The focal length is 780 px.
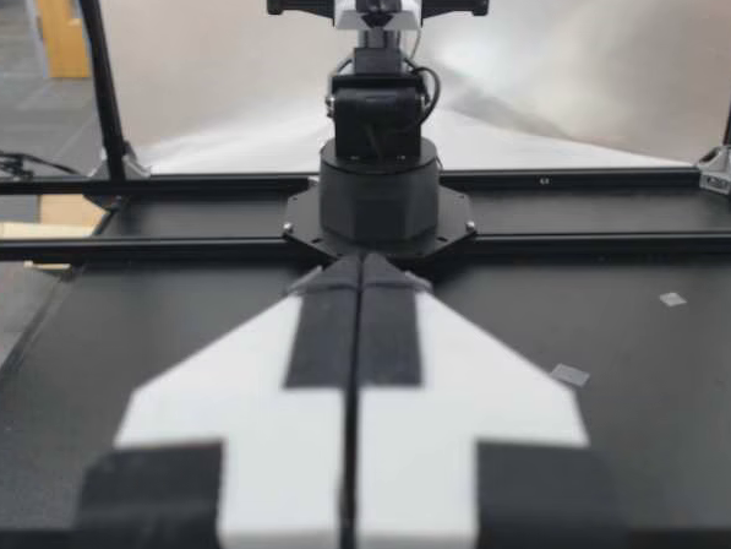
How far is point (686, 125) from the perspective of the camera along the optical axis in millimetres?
1048

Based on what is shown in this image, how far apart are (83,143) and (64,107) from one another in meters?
0.476

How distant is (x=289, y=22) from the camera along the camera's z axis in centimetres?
98.2

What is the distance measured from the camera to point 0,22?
432.0 centimetres

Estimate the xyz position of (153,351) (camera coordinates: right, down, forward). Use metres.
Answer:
(-0.186, 0.067, 0.682)

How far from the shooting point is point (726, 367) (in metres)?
0.644

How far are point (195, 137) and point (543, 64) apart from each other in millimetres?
475

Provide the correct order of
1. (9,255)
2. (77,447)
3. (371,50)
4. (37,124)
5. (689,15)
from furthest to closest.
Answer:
(37,124)
(689,15)
(9,255)
(371,50)
(77,447)

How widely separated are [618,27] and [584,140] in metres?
0.155

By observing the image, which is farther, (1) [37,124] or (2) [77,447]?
(1) [37,124]

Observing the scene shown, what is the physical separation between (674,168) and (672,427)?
1.682 ft

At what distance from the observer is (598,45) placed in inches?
40.23

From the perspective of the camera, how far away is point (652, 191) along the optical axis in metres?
0.976

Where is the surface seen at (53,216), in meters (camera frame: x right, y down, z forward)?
(-0.430, -0.080, 1.067)

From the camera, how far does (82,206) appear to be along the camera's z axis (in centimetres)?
105.5

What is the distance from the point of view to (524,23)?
102.5 cm

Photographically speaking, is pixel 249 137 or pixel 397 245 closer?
pixel 397 245

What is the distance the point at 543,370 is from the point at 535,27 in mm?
556

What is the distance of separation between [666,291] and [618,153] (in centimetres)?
37.5

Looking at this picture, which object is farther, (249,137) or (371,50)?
(249,137)

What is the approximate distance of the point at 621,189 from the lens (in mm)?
984

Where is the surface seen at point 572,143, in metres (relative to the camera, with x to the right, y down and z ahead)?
(0.291, -0.183, 1.103)

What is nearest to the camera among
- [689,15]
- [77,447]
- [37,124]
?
[77,447]
